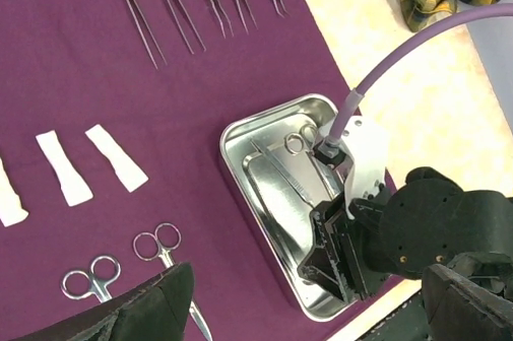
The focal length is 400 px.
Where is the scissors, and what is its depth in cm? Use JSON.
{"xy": [164, 253], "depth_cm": 41.1}
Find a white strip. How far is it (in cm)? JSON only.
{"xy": [130, 175], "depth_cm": 40.6}
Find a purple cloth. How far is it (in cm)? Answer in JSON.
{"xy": [64, 66], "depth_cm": 39.1}
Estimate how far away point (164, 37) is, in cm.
44.1
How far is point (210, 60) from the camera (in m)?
0.46
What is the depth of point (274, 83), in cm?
49.7
